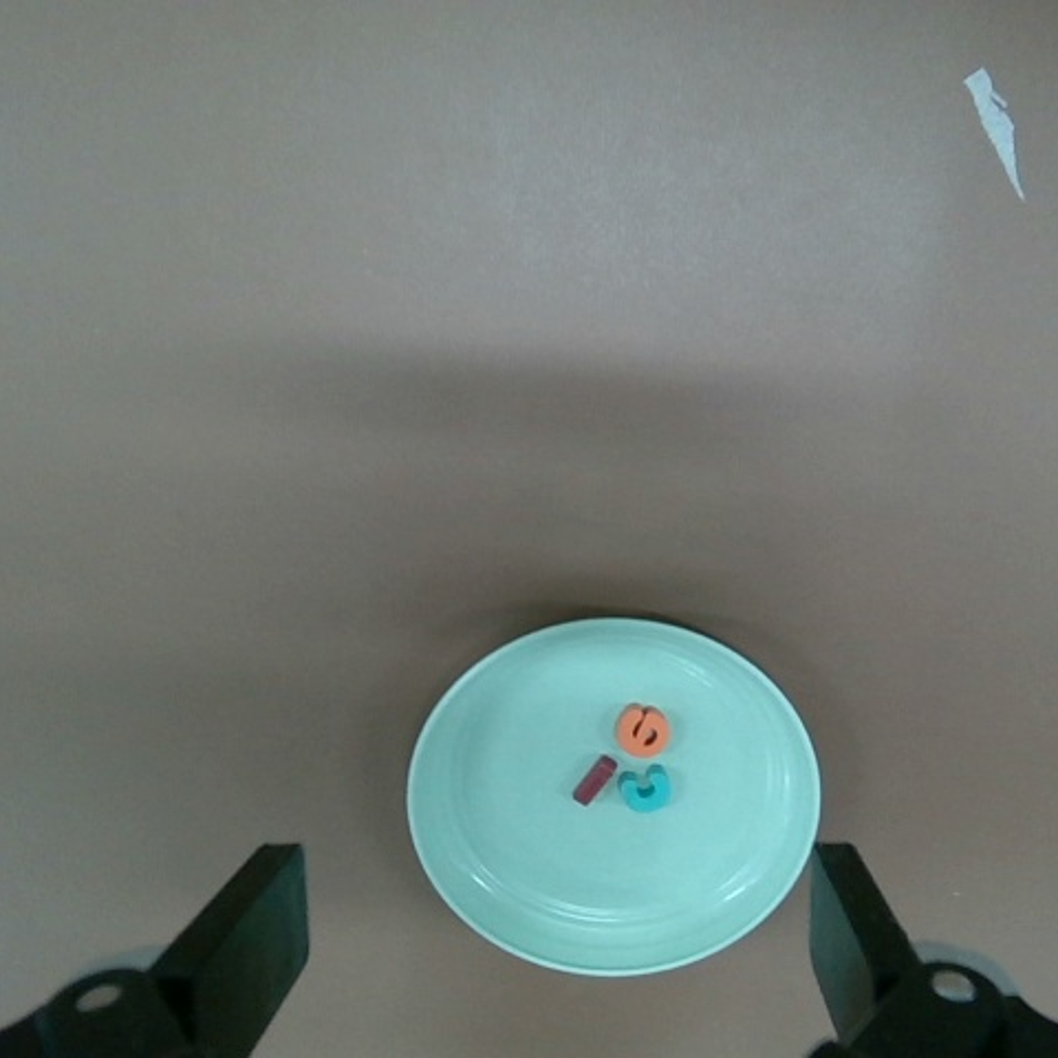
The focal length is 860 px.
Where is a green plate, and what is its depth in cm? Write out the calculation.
Pixel: (611, 891)
Edge pixels: (408, 797), (818, 797)
Apparent size = 818 - 408 = 410 px
Physical size ≈ 19.5 cm
Distance from the camera = focal length × physical size / apparent size = 860 × 19.5 / 410 = 40.9 cm
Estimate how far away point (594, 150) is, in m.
0.350
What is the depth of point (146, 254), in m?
0.358
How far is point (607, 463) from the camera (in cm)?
38.8
